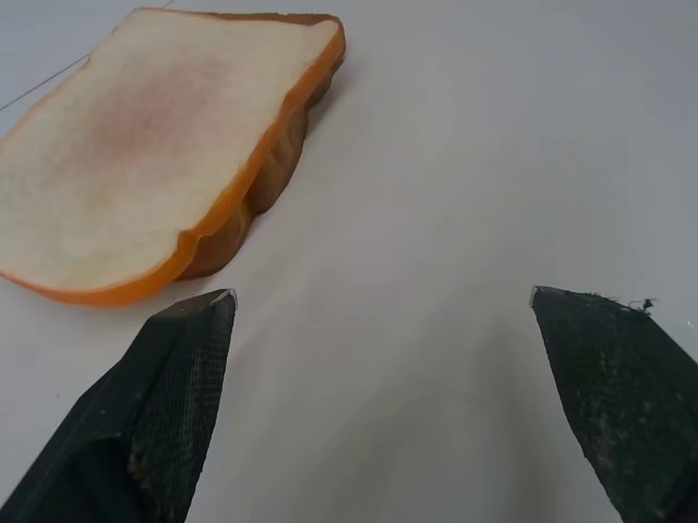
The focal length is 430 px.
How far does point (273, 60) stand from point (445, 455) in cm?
16.1

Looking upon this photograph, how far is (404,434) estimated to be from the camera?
0.12 m

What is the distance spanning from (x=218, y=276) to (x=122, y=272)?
3.9 cm

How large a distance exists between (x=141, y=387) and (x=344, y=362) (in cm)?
8.2

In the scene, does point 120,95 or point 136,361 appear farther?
point 120,95

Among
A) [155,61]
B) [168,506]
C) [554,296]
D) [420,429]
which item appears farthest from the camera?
[155,61]

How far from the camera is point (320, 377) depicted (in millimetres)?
135

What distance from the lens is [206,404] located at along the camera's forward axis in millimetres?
81

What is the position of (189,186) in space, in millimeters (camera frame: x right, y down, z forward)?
(-54, -27, 147)

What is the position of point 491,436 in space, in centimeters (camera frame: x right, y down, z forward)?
(3.9, 4.6, 11.5)

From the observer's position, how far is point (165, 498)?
64 millimetres

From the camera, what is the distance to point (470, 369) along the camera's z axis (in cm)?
12.7

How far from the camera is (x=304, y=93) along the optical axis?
0.17 m

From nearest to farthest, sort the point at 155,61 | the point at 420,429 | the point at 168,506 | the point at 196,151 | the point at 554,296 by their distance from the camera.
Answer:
the point at 168,506, the point at 554,296, the point at 420,429, the point at 196,151, the point at 155,61

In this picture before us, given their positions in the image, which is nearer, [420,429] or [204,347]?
[204,347]

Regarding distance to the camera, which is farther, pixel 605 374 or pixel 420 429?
pixel 420 429

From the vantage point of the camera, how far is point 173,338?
0.07 m

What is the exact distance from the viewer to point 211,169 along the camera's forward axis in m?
0.15

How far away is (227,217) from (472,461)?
0.344 ft

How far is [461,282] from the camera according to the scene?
0.14 metres

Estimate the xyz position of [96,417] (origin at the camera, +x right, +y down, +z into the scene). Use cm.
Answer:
(-3.4, 2.1, 5.8)

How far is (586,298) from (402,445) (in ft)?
0.21

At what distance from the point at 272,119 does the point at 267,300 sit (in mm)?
69
